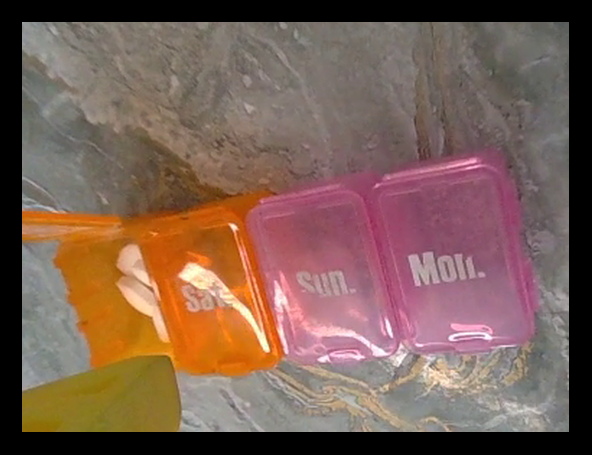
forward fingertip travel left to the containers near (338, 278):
3.0 cm
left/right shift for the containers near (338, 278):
left by 0.7 cm
